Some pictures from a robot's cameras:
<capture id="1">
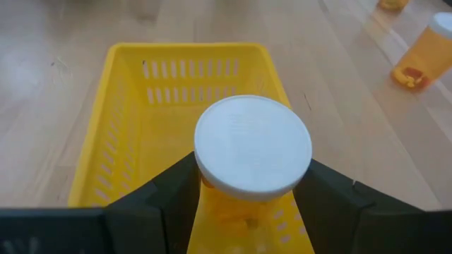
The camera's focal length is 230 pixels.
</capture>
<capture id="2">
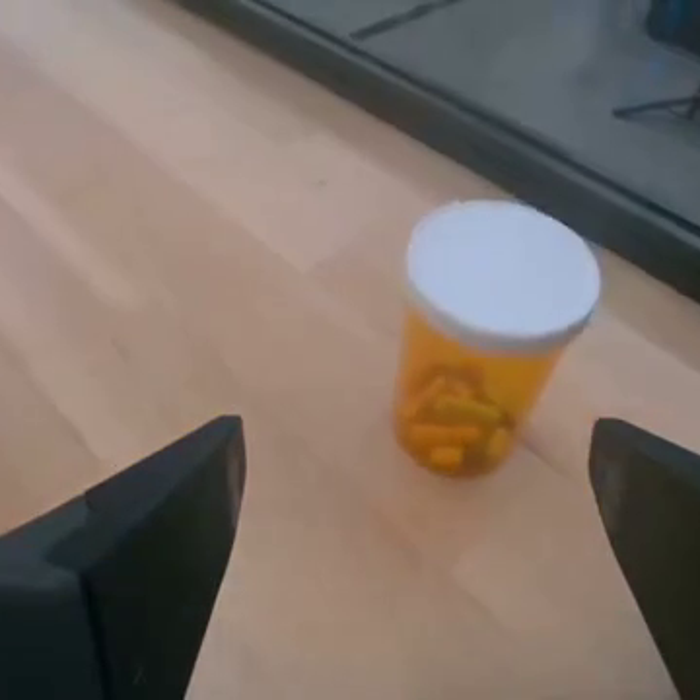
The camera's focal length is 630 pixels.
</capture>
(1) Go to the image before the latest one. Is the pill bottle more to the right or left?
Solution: right
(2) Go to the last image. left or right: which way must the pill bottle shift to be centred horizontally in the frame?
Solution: left
